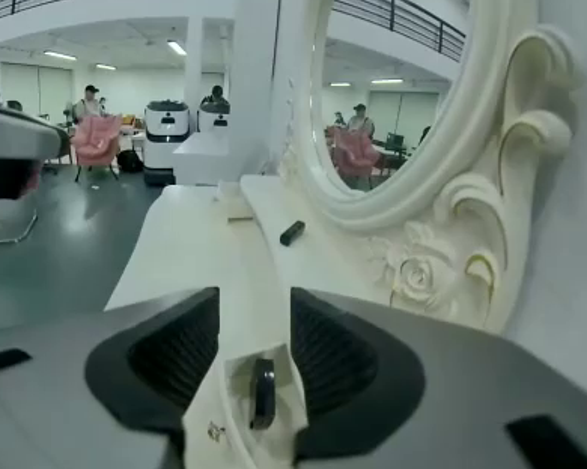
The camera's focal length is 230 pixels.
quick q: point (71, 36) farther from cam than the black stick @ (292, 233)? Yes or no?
Yes
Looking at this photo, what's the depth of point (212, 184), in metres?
The camera is 1.374 m from point (212, 184).
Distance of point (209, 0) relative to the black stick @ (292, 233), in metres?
It's about 3.610 m.
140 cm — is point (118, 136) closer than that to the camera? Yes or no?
No
